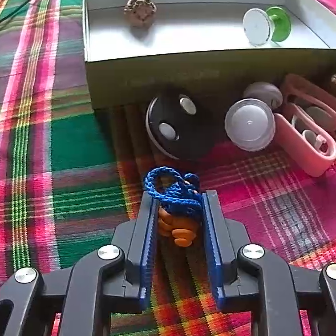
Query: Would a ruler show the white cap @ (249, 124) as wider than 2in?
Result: no
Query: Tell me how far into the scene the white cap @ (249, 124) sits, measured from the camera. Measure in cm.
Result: 14.3
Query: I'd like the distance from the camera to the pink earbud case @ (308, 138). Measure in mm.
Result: 153
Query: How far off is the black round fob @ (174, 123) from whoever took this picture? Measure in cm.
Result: 13.8
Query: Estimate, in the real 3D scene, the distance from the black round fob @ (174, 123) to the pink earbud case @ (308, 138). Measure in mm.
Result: 82
